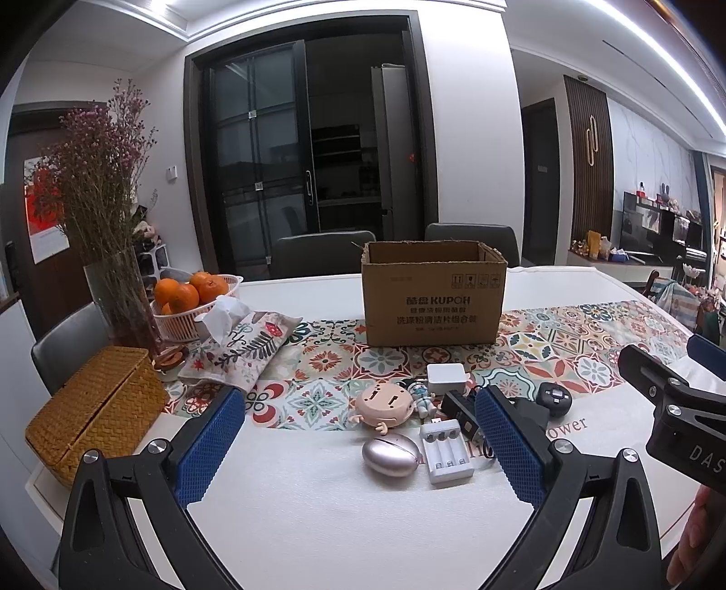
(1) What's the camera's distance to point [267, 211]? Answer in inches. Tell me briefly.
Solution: 65.0in or so.
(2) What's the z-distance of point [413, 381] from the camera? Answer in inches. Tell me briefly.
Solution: Roughly 15.2in from the viewpoint.
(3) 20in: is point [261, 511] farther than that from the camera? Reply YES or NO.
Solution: NO
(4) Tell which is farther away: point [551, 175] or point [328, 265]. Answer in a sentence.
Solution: Point [551, 175] is the more distant one.
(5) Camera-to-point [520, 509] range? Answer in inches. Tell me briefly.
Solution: Looks like 7.4in.
